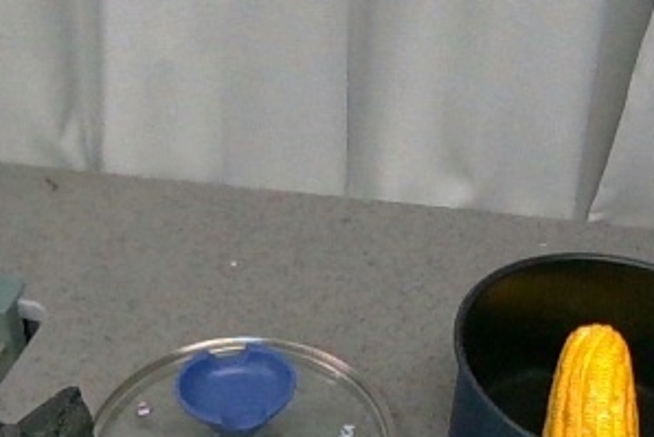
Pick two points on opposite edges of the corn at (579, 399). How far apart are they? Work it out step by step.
Real size ≈ 4.2 cm
Edges: (549, 399), (635, 399)
Size in pixels = 635 - 549 = 86 px
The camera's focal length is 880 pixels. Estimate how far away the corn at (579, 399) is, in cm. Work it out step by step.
Distance = focal length * real size / size in pixels = 880 * 4.2 / 86 = 43.0 cm
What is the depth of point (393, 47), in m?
0.665
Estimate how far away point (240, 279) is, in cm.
62.0
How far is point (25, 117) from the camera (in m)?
0.716
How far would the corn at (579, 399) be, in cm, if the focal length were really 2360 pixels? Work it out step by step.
Distance = focal length * real size / size in pixels = 2360 * 4.2 / 86 = 115.3 cm
